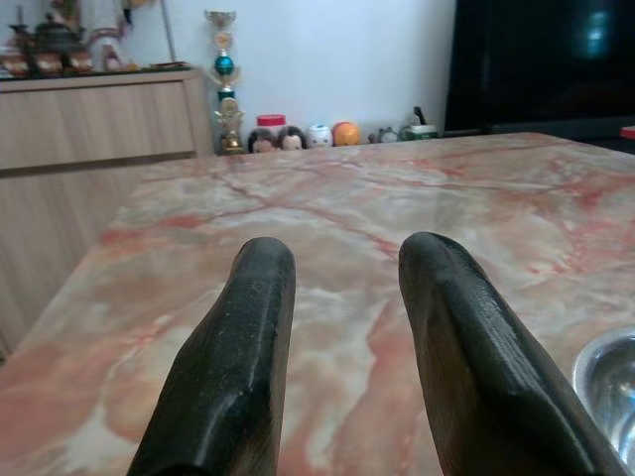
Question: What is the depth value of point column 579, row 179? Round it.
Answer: 59 centimetres

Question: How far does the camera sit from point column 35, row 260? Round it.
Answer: 94 centimetres

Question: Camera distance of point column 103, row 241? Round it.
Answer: 46 centimetres

